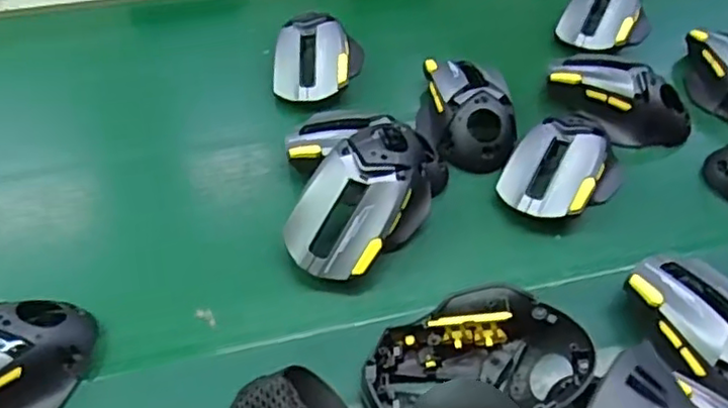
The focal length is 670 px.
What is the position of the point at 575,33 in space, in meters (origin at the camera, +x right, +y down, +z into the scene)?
(0.186, -0.150, 0.590)

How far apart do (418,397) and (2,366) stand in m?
0.218

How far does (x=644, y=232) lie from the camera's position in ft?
1.508

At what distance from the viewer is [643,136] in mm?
517

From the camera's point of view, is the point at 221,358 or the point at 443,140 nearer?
the point at 221,358

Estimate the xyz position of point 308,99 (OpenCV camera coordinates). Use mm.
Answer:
(-43, -83, 530)

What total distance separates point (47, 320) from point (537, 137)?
0.338 metres

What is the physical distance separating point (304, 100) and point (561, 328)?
275 mm

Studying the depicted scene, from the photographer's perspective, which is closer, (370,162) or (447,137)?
(370,162)

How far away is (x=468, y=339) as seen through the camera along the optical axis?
1.236ft

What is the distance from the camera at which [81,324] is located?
0.390m

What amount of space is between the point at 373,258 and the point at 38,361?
195mm

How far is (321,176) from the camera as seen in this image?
0.429 m

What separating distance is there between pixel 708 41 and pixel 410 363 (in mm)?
403

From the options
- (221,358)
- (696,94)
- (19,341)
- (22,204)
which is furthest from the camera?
(696,94)

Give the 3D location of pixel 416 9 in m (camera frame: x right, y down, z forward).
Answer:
(0.057, -0.213, 0.733)

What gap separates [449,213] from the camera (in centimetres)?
47.2

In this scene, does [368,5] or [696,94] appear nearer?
[696,94]

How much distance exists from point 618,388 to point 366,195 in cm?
25.7

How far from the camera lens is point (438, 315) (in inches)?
14.54

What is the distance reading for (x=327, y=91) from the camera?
530 millimetres

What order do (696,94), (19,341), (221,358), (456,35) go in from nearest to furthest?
(19,341), (221,358), (696,94), (456,35)

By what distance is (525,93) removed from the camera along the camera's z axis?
72.2 centimetres
